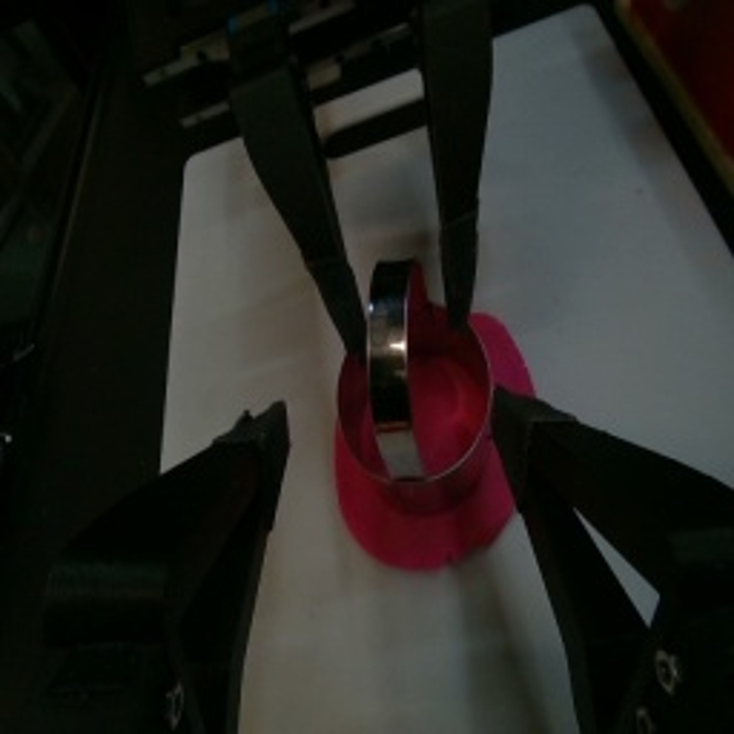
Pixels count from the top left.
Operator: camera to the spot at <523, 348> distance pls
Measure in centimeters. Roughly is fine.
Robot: 20 cm.
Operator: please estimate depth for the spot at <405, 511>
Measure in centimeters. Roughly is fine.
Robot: 18 cm.
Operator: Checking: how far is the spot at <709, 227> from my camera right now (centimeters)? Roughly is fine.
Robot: 20 cm.
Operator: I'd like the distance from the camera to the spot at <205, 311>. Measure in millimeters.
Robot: 259 mm.
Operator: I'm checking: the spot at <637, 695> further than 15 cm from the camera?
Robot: No.
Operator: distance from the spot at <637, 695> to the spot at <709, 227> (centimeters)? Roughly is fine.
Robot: 19 cm.
